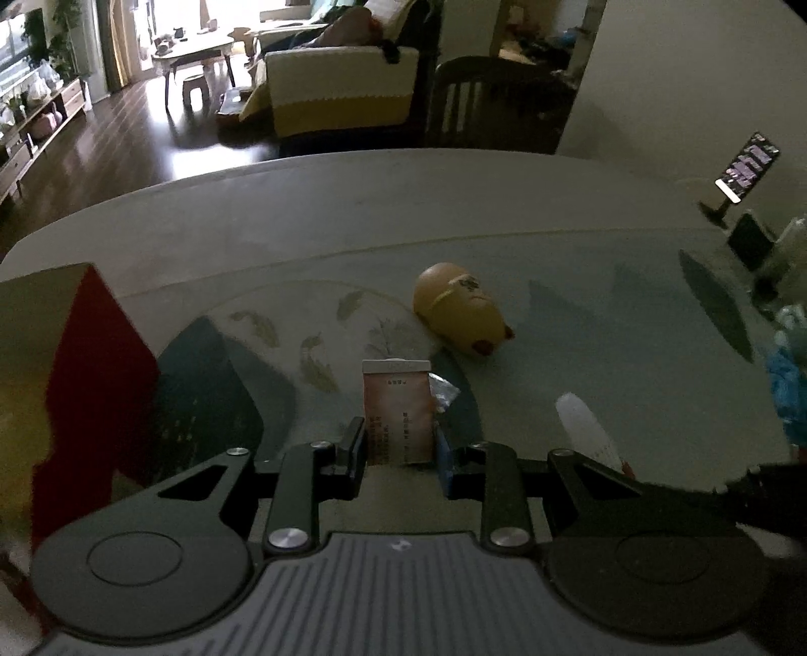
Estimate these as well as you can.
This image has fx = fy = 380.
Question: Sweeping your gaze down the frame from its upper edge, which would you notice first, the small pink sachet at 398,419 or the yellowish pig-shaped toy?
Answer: The yellowish pig-shaped toy.

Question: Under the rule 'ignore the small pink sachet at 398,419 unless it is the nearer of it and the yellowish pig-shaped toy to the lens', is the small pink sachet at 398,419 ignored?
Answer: No.

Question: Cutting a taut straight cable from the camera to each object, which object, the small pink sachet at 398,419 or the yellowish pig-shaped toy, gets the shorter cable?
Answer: The small pink sachet.

